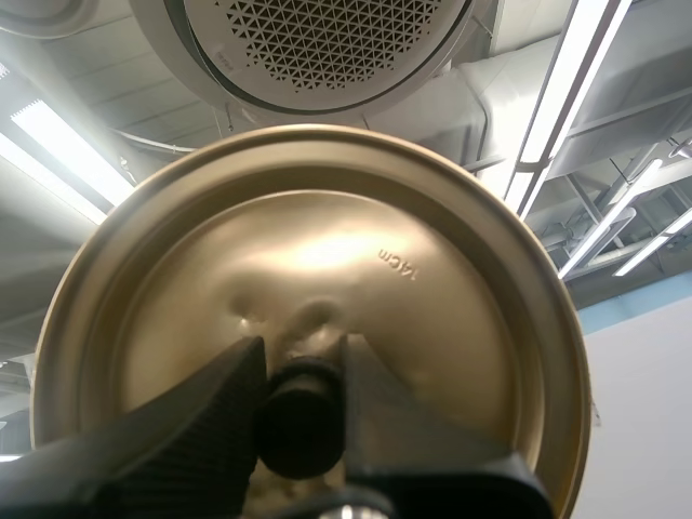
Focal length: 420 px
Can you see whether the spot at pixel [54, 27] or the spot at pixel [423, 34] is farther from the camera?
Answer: the spot at pixel [54, 27]
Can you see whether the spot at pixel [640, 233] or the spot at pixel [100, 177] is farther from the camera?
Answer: the spot at pixel [640, 233]
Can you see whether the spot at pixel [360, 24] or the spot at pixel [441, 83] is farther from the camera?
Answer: the spot at pixel [441, 83]
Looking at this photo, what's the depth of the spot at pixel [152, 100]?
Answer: 2.07 meters
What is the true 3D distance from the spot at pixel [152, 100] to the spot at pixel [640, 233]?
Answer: 4.81 meters
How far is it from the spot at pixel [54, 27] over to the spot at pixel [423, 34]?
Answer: 1.12 meters
